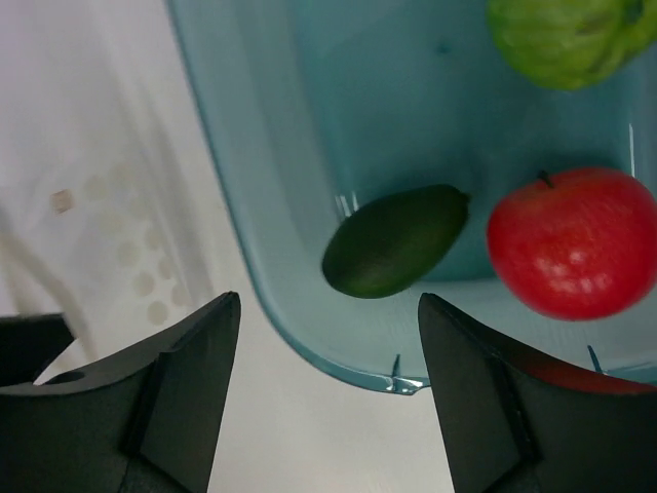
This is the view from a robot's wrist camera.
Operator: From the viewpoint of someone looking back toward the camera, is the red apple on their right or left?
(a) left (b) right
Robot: a
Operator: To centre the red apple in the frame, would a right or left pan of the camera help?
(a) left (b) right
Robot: b
